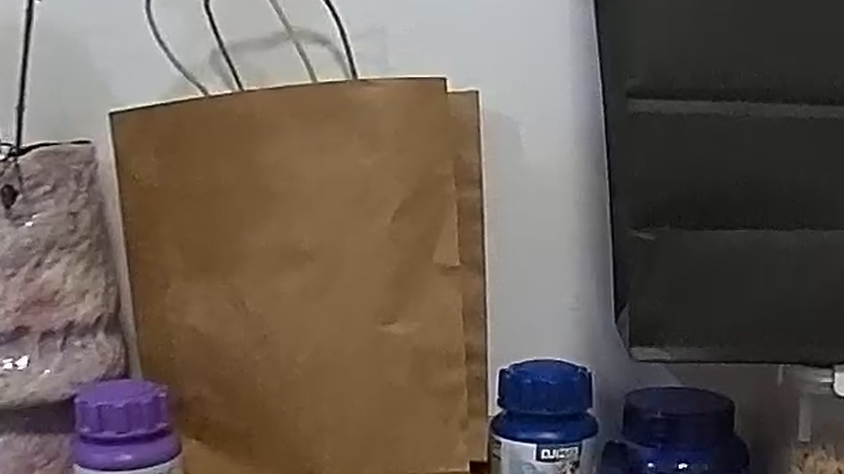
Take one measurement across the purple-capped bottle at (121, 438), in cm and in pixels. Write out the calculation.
Real size ≈ 5.7 cm
Edges: (75, 438), (178, 438)
Size in pixels = 178 − 75 = 103 px
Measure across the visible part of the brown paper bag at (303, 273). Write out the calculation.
Real size ≈ 21.0 cm
Edges: (128, 273), (484, 273)
Size in pixels = 484 − 128 = 356 px
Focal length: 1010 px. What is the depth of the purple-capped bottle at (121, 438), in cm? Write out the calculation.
Depth = focal length × real size / size in pixels = 1010 × 5.7 / 103 = 55.9 cm
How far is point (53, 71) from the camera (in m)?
0.631
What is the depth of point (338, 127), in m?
0.525
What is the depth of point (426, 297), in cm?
53.7
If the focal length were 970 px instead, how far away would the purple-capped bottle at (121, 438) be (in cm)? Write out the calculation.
Depth = focal length × real size / size in pixels = 970 × 5.7 / 103 = 53.7 cm
